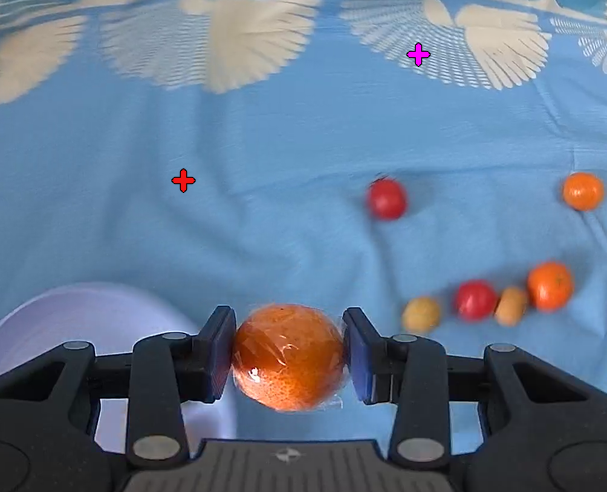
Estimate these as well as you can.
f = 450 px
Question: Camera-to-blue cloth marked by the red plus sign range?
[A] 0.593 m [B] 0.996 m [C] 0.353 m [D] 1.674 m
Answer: C

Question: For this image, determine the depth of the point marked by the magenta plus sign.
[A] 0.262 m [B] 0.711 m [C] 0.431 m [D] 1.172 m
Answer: C

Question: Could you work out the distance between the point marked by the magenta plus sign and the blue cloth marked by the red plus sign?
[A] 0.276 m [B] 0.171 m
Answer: A

